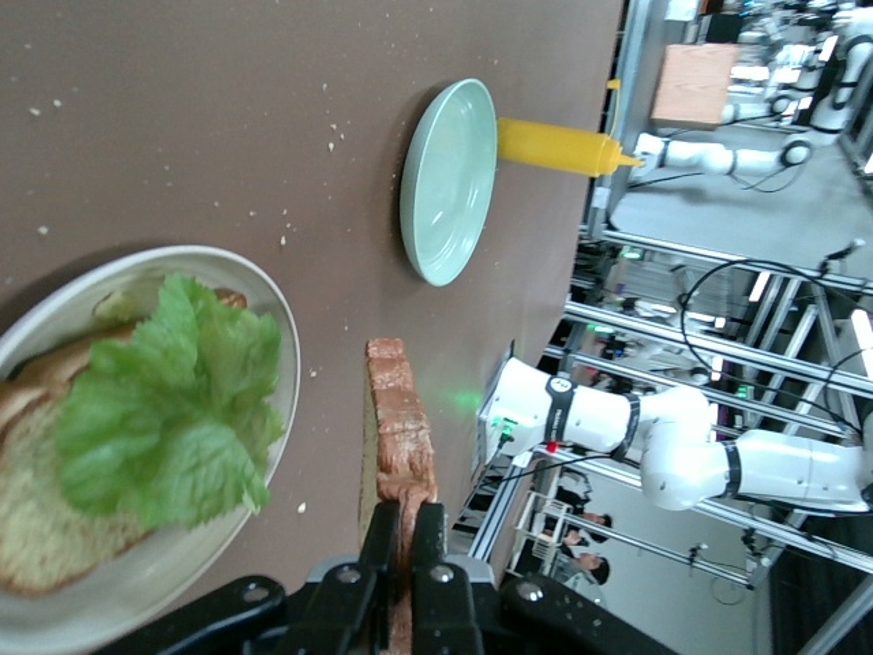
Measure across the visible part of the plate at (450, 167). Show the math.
Physical span ≈ 19.3 cm
Opposite edges: (428, 281), (466, 80)
Span in pixels = √((466 - 428)² + (281 - 80)²) = 205 px
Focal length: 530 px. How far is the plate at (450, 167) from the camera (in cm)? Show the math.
Depth = focal length × physical span / span in pixels = 530 × 19.3 / 205 = 49.9 cm
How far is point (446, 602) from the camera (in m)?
0.105
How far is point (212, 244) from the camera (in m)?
0.292
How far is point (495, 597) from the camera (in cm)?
11.5
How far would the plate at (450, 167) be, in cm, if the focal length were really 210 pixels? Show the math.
Depth = focal length × physical span / span in pixels = 210 × 19.3 / 205 = 19.8 cm
